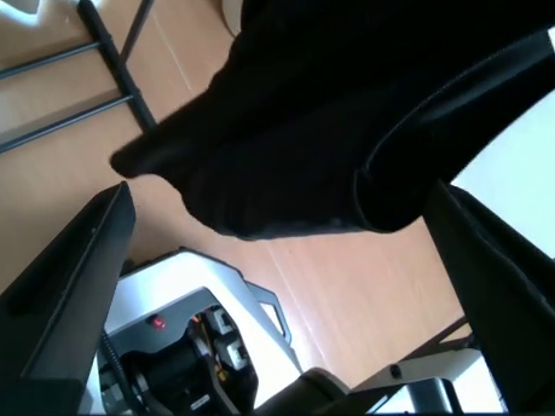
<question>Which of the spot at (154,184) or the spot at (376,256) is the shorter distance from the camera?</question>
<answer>the spot at (154,184)</answer>
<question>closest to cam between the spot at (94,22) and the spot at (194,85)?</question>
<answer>the spot at (94,22)</answer>
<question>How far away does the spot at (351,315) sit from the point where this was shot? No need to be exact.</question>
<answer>1.4 m</answer>
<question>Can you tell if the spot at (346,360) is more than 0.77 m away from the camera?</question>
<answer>yes</answer>
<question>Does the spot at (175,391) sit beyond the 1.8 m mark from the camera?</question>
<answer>no</answer>
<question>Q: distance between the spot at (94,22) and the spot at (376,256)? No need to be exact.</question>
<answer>1.2 m</answer>
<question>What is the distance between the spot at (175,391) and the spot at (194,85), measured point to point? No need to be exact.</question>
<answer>0.9 m</answer>
